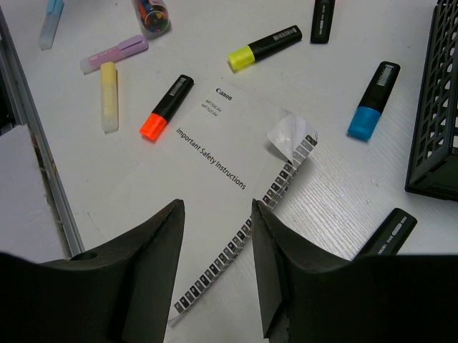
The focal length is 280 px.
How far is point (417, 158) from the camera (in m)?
0.283
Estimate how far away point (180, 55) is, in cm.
43.1
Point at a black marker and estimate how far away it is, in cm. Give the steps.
Pixel: (323, 12)
Edge pixels: (313, 20), (331, 22)
Span in pixels = sqrt((331 - 313)^2 + (22 - 20)^2) = 18 px
Real span ≈ 2.5 cm
Distance = focal length * real span / span in pixels = 280 * 2.5 / 18 = 38.9 cm
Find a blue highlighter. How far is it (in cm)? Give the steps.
Pixel: (371, 107)
Edge pixels: (363, 95), (385, 105)
Span in pixels = sqrt((385 - 363)^2 + (105 - 95)^2) = 24 px
Real span ≈ 2.6 cm
Distance = focal length * real span / span in pixels = 280 * 2.6 / 24 = 30.3 cm
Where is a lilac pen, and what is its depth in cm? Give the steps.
Pixel: (136, 44)
Edge pixels: (81, 67), (146, 40)
Span in pixels = sqrt((146 - 81)^2 + (67 - 40)^2) = 70 px
Real span ≈ 11.9 cm
Distance = focal length * real span / span in pixels = 280 * 11.9 / 70 = 47.6 cm
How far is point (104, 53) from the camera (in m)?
0.450
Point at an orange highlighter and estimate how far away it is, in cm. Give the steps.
Pixel: (167, 106)
Edge pixels: (146, 136), (188, 77)
Span in pixels = sqrt((188 - 146)^2 + (136 - 77)^2) = 72 px
Real span ≈ 10.5 cm
Distance = focal length * real span / span in pixels = 280 * 10.5 / 72 = 40.8 cm
